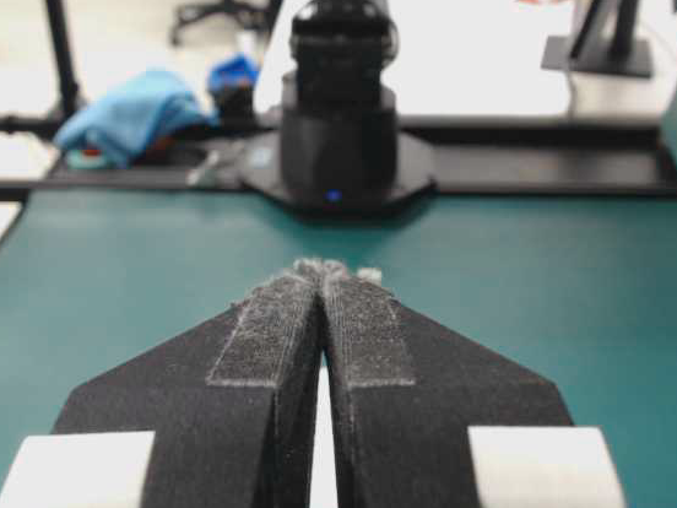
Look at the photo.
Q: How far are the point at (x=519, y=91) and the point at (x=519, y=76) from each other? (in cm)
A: 6.4
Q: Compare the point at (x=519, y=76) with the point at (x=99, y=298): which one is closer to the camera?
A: point at (x=99, y=298)
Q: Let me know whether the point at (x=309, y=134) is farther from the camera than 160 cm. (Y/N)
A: N
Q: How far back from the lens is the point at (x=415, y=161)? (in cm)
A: 84.9
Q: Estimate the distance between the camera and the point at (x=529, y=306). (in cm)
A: 66.6
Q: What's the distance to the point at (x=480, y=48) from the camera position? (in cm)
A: 129.3
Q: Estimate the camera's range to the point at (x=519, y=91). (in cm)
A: 112.0
